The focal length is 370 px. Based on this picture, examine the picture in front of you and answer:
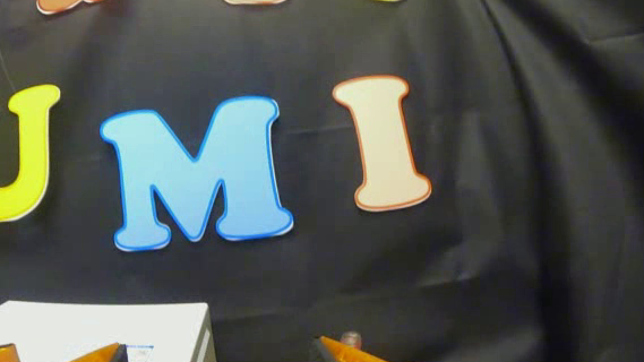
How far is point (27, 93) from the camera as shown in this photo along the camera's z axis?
521 mm

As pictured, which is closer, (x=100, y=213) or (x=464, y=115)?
(x=100, y=213)

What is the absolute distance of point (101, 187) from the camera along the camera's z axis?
0.575m

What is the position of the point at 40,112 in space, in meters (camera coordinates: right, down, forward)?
(-0.530, -0.164, 0.529)

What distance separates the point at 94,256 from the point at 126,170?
201mm

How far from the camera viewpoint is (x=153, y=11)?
612mm

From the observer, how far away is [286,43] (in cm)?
68.7

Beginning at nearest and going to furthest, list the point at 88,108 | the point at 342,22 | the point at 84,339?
the point at 84,339, the point at 88,108, the point at 342,22

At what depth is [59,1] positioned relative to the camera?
541 mm

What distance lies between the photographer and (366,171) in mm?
707

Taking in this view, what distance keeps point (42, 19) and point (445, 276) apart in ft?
3.543

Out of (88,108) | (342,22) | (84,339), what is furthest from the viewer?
(342,22)

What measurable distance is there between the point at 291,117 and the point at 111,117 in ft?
1.141

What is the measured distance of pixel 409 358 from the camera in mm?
700

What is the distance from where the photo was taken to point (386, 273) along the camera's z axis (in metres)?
0.701

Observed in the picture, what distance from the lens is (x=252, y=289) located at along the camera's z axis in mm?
647

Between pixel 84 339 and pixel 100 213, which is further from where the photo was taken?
pixel 100 213

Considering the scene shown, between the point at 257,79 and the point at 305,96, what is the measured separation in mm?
99

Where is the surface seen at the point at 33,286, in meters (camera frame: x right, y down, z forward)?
(-0.555, 0.244, 0.514)

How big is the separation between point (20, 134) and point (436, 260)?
2.950 ft

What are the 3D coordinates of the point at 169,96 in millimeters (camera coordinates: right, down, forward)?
(-281, -186, 622)

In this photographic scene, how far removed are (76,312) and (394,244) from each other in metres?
0.606

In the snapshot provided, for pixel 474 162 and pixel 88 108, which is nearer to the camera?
pixel 88 108
